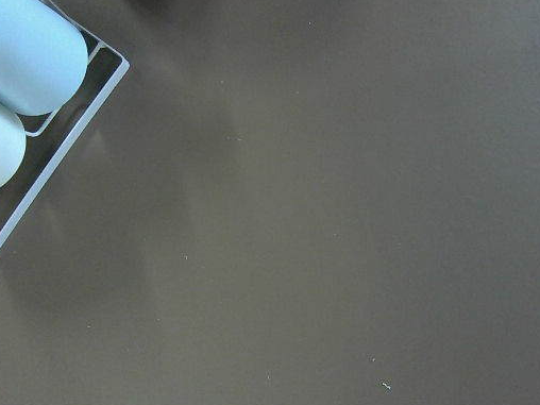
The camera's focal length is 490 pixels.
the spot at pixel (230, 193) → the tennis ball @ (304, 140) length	Not in view
the spot at pixel (458, 44) depth estimate	42.8 cm
the cup rack distance to camera	43.5 cm
d(the spot at pixel (191, 358), the spot at pixel (510, 104))	34.7 cm
